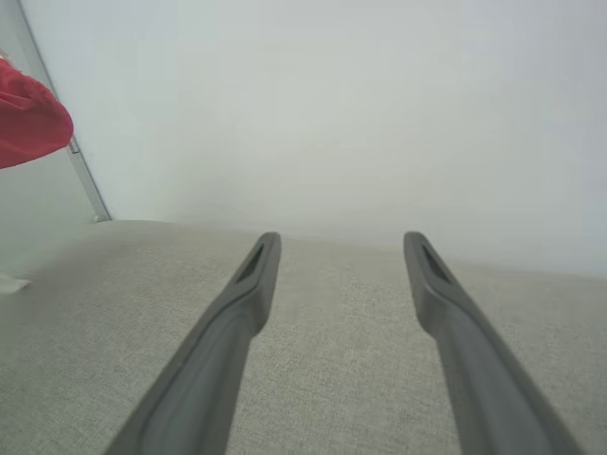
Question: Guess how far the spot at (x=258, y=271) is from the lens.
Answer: 91 millimetres

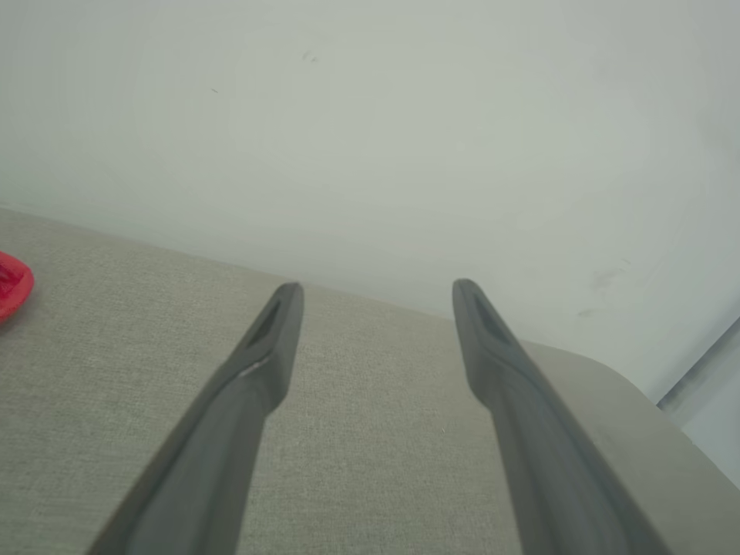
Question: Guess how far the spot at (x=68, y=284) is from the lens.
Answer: 325 millimetres

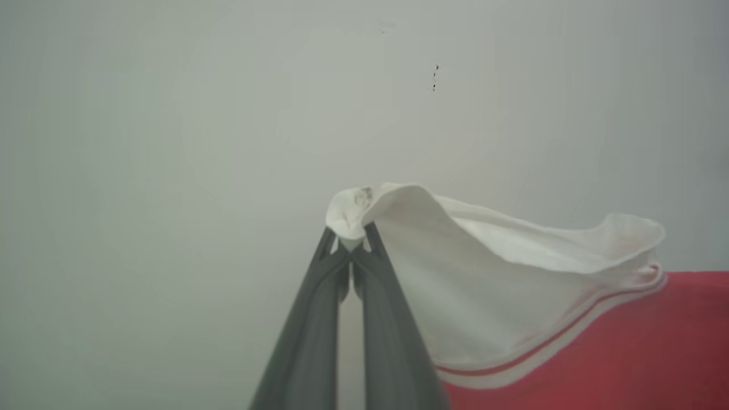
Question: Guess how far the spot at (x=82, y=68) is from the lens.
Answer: 336 millimetres

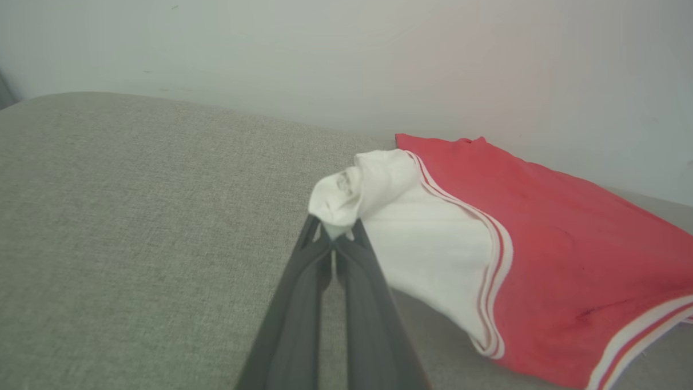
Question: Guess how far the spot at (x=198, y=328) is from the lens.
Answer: 145 millimetres

